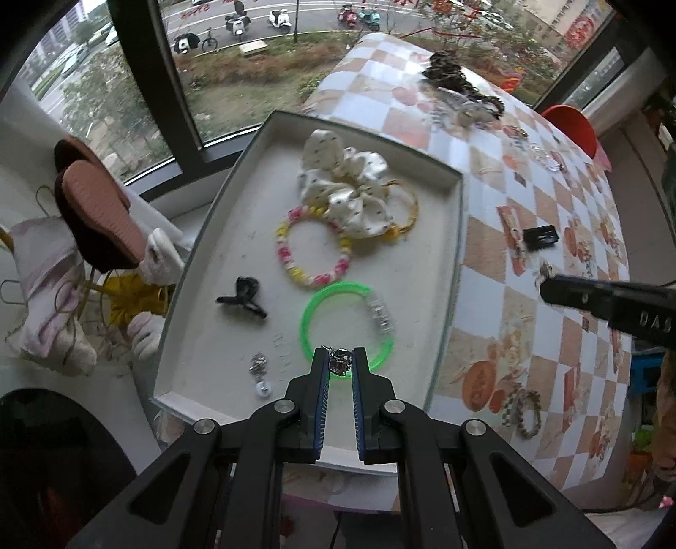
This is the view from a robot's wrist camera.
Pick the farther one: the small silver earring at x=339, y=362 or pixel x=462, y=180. pixel x=462, y=180
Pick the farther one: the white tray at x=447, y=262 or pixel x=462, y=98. pixel x=462, y=98
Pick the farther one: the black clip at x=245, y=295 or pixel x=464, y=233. pixel x=464, y=233
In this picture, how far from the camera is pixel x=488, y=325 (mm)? 241
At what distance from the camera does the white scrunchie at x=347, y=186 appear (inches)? 8.6
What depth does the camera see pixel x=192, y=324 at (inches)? 7.8
